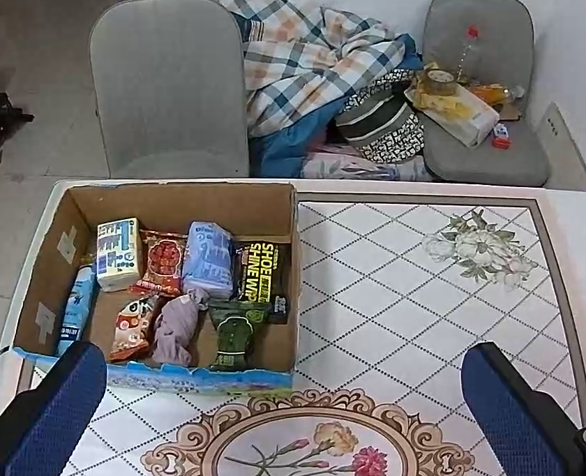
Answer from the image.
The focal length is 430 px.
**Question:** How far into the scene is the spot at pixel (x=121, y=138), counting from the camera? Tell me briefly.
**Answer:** About 38.9 inches.

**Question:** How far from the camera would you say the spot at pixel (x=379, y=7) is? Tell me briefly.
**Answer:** It's roughly 43.5 inches from the lens.

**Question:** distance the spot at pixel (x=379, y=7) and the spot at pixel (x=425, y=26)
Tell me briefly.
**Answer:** Roughly 5.7 inches in a straight line.

